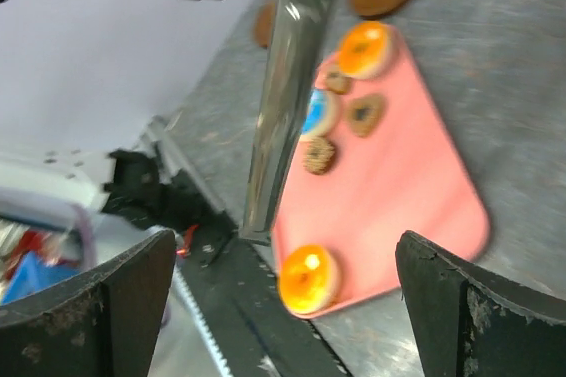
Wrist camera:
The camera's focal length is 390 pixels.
<question>Shifting the gripper to the camera's left: is that moving closer to the orange donut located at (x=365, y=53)?</question>
<answer>no</answer>
<question>If this image were a map with north pointing up, which of the brown cookie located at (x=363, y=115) or the orange donut would lie further north?</question>
<answer>the orange donut</answer>
